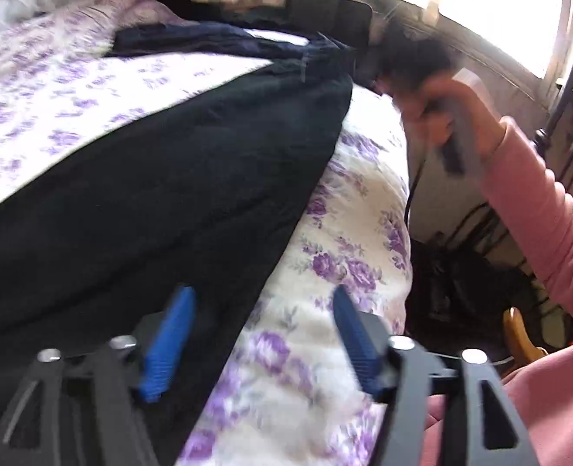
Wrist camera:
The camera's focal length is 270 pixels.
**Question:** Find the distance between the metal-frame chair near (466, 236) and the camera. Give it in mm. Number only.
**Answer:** 893

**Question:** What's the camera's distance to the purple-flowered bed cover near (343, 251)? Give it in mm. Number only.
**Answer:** 165

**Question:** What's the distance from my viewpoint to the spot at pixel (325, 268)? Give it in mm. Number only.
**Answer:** 153

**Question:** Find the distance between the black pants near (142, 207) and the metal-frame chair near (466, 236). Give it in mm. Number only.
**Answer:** 1097

